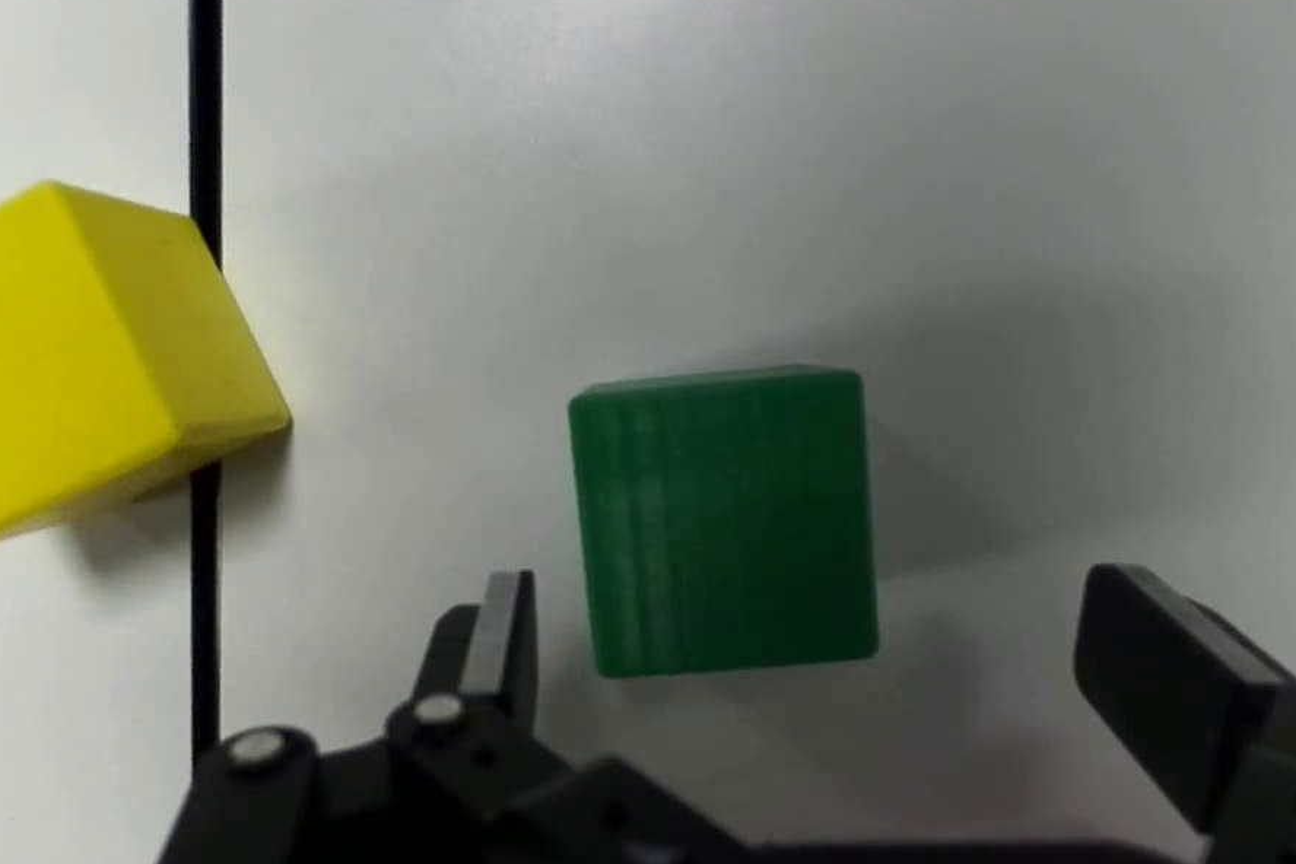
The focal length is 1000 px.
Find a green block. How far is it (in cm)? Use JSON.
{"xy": [721, 454], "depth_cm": 16.6}
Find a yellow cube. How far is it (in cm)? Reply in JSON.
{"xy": [47, 340], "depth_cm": 17.0}
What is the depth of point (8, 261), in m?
0.169
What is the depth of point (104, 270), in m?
0.171
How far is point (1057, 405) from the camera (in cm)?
21.2
